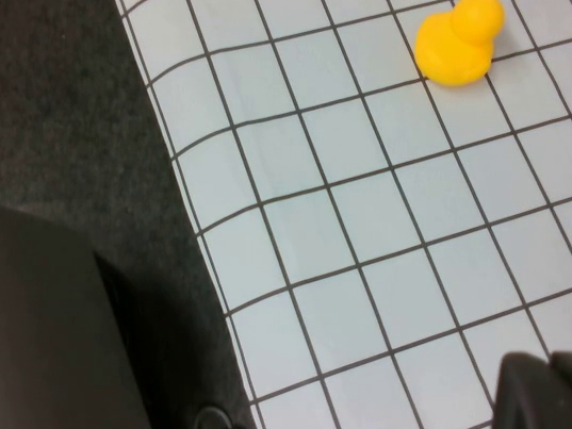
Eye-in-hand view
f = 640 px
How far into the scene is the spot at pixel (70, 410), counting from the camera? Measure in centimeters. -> 73.9cm
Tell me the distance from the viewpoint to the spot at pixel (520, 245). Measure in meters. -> 0.371m
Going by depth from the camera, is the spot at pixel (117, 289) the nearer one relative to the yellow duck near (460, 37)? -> Nope
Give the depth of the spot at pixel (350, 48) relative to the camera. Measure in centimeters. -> 39.6cm
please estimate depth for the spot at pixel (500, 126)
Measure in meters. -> 0.393m
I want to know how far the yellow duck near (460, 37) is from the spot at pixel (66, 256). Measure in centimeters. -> 78.2cm
